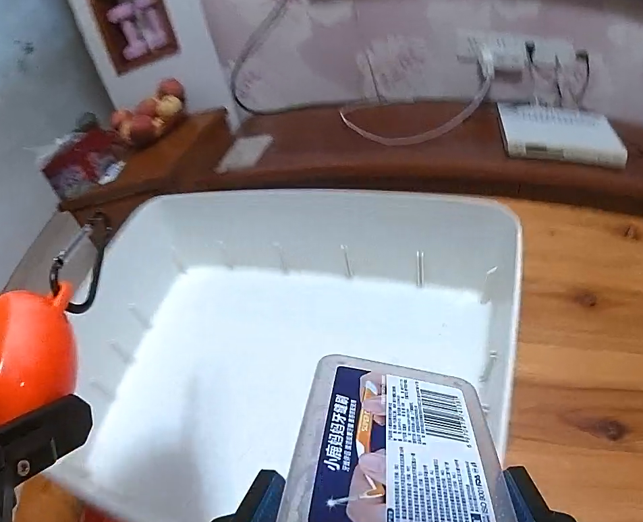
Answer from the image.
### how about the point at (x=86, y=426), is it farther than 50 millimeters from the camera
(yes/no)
yes

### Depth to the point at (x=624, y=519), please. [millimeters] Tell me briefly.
Along the camera's viewing axis, the point at (x=624, y=519) is 164 millimeters out.

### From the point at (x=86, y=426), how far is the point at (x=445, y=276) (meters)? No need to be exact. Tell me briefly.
The point at (x=86, y=426) and the point at (x=445, y=276) sit about 0.26 meters from each other.

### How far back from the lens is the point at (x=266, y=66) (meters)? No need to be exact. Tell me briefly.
The point at (x=266, y=66) is at a depth of 1.27 meters.

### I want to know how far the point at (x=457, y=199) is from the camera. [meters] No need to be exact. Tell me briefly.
Seen from the camera, the point at (x=457, y=199) lies at a depth of 0.26 meters.

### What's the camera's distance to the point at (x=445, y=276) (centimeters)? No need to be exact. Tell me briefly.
From the lens, the point at (x=445, y=276) is about 31 centimeters away.

